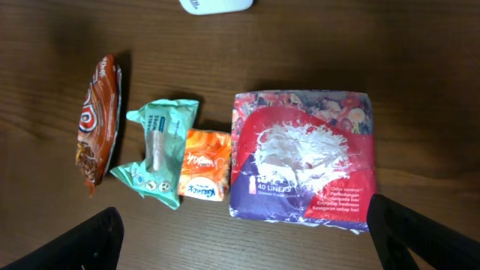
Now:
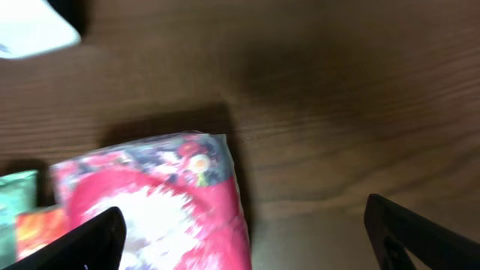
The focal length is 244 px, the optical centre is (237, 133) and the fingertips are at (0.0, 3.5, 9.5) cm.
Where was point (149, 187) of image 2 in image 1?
[312, 125]
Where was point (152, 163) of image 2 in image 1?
[316, 108]
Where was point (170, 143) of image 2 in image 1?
[335, 95]
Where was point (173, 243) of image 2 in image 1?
[325, 170]
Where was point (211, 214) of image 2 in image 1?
[360, 156]
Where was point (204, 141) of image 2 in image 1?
[363, 99]
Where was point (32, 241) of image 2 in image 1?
[197, 150]
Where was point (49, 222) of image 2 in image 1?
[210, 140]
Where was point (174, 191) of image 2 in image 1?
[333, 132]
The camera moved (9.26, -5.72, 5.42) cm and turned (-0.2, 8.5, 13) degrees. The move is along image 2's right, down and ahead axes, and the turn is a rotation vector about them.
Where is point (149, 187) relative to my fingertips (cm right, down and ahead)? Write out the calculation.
Same point in image 1: (312, 125)
Lens distortion: small
With the camera's turn undone = (312, 125) rotated by (0.2, -8.5, -13) degrees = (271, 112)
Parallax in x = 271 - 149 = 122 px
Pixels from centre = 271 - 237 = 34 px
Depth = (focal length × move right - pixels from centre × move ahead) / parallax = (244 × 9.26 - 34 × 5.42) / 122 = (2259.44 - 184.28) / 122 = 2075.16 / 122 = 17.0 cm
Right of the camera = (x - centre x) × depth / focal length = (149 - 237) × 17.0 / 244 = -6.1 cm
Down from the camera = (y - centre y) × depth / focal length = (187 - 133) × 17.0 / 244 = 3.8 cm
From the fingertips = (right, down, depth) - fingertips = (-6.1, 3.8, 17.0) - (0.0, 3.5, 9.5) = (-6.1, 0.3, 7.5) cm
If I closed now, would that point be between the fingertips? no
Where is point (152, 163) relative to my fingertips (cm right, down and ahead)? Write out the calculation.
Same point in image 1: (316, 108)
Lens distortion: small
With the camera's turn undone = (316, 108) rotated by (0.2, -8.5, -13) degrees = (271, 95)
Parallax in x = 271 - 152 = 119 px
Pixels from centre = 271 - 237 = 34 px
Depth = (focal length × move right - pixels from centre × move ahead) / parallax = (244 × 9.26 - 34 × 5.42) / 119 = (2259.44 - 184.28) / 119 = 2075.16 / 119 = 17.4 cm
Right of the camera = (x - centre x) × depth / focal length = (152 - 237) × 17.4 / 244 = -6.1 cm
Down from the camera = (y - centre y) × depth / focal length = (163 - 133) × 17.4 / 244 = 2.1 cm
From the fingertips = (right, down, depth) - fingertips = (-6.1, 2.1, 17.4) - (0.0, 3.5, 9.5) = (-6.1, -1.4, 7.9) cm
If I closed now, would that point be between the fingertips? no
